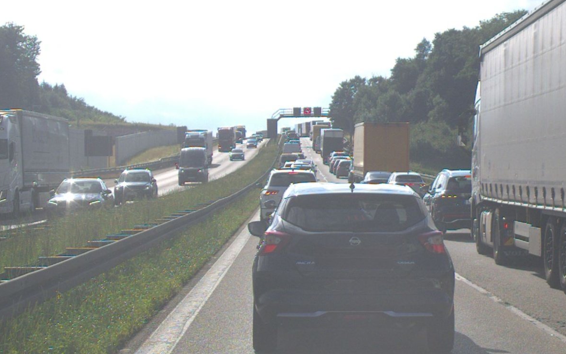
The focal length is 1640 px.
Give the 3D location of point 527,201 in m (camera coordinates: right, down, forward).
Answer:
(3.87, 0.39, 25.79)

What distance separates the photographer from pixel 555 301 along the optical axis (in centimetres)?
2025

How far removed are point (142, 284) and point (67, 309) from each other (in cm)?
461

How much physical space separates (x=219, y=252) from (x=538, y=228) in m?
6.54

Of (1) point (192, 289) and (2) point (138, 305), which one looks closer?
(2) point (138, 305)

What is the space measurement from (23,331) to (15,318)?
5.2 inches

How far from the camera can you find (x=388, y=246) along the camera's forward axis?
1351cm

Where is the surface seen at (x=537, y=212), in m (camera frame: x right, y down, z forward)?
(4.09, 0.57, 26.22)

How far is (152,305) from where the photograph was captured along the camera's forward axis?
56.1ft

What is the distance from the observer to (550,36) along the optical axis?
2365 cm

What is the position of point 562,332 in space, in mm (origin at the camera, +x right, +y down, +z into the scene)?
(2900, 1607, 16938)

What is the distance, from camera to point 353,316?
44.3 feet

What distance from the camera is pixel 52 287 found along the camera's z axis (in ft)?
45.5

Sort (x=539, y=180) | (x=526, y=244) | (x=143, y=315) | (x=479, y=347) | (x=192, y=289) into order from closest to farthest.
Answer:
(x=479, y=347)
(x=143, y=315)
(x=192, y=289)
(x=539, y=180)
(x=526, y=244)

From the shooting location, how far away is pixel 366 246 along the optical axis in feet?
44.0

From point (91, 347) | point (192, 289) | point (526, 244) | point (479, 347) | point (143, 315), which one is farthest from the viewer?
point (526, 244)

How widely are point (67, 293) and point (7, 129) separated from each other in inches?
1871

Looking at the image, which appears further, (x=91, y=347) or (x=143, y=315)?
(x=143, y=315)

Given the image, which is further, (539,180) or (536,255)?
(536,255)

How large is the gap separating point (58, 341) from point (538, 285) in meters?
12.4

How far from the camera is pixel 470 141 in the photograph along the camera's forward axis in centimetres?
3252

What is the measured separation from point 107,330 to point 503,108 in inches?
648

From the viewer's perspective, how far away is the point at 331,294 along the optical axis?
44.7 feet
